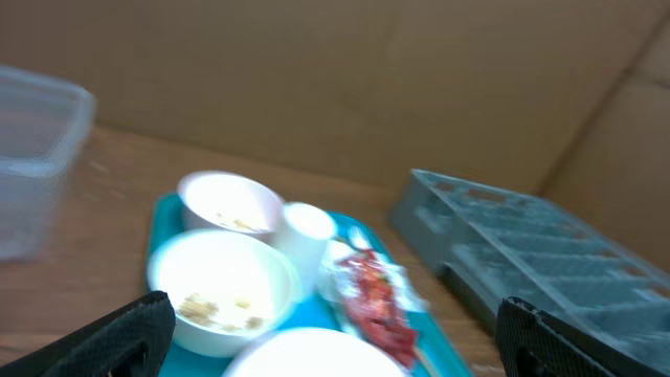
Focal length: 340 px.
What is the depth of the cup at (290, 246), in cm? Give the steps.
Physical size ~ 5.3 cm
Edge pixels: (272, 239), (321, 258)
Apparent size = sqrt((321 - 272)**2 + (258 - 239)**2) = 53 px
Depth = focal length * physical size / apparent size = 340 * 5.3 / 53 = 34.0 cm
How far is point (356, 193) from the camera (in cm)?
67.7
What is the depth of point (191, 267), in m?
0.300
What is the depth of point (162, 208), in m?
0.384
